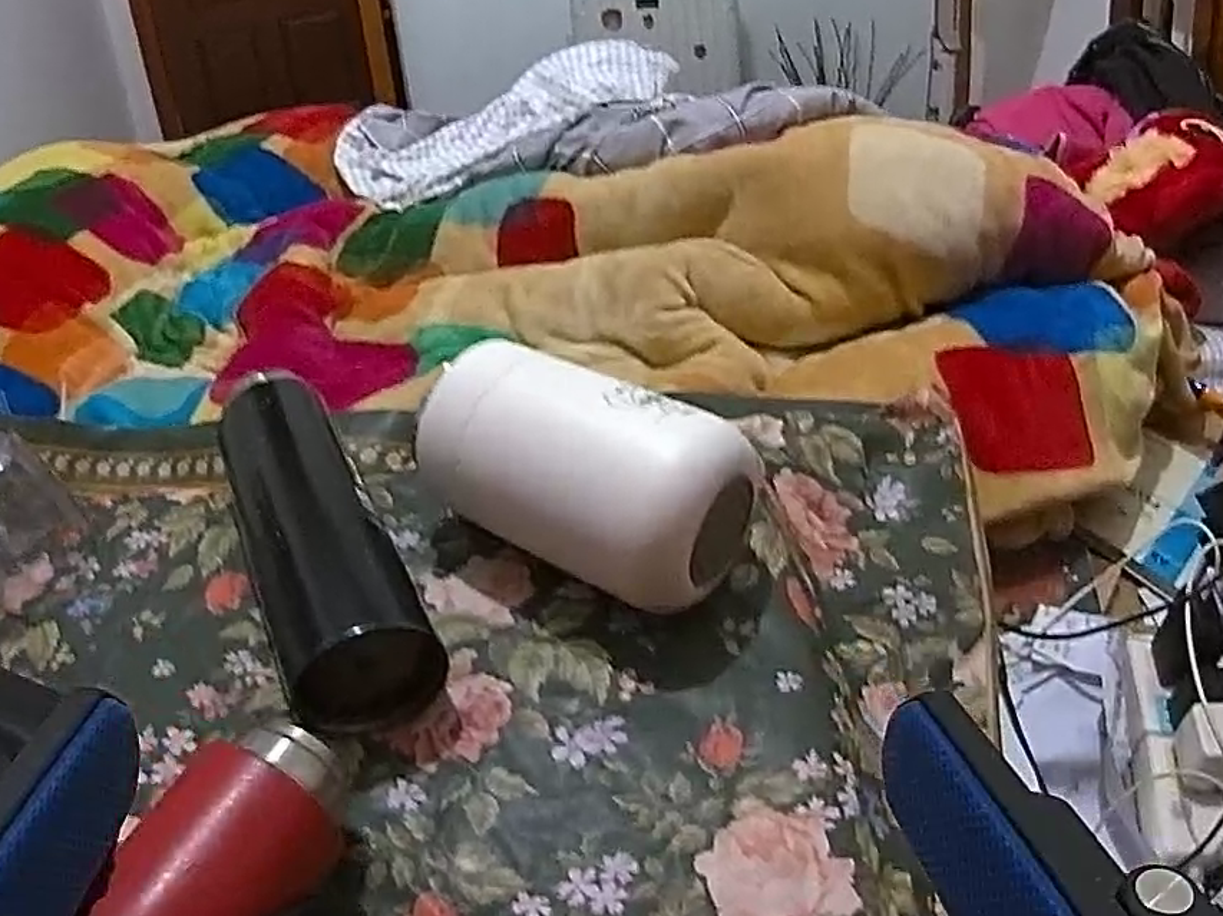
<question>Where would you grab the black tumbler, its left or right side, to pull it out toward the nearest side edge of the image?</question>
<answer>Left.</answer>
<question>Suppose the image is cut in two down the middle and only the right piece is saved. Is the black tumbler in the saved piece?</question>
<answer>No.</answer>
